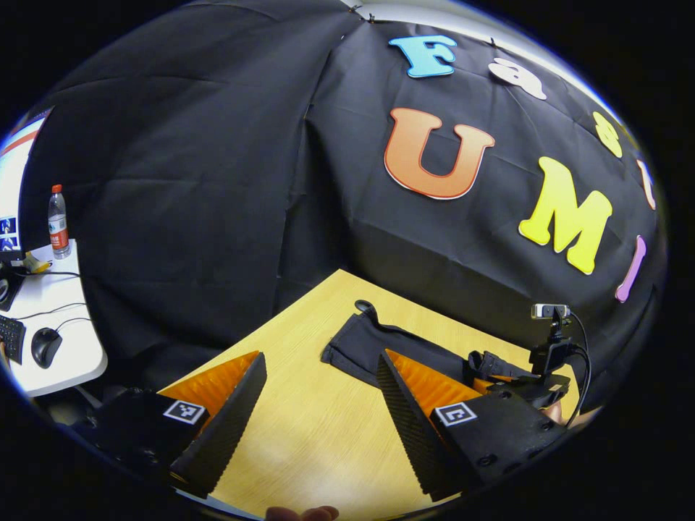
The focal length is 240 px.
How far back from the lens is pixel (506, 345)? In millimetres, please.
About 595 mm.
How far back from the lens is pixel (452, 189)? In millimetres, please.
About 589 mm.
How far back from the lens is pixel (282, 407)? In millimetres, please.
About 269 mm.
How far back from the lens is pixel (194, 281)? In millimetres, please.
About 672 mm.
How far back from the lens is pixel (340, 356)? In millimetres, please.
About 400 mm.
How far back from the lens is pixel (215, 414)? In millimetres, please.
About 64 mm.
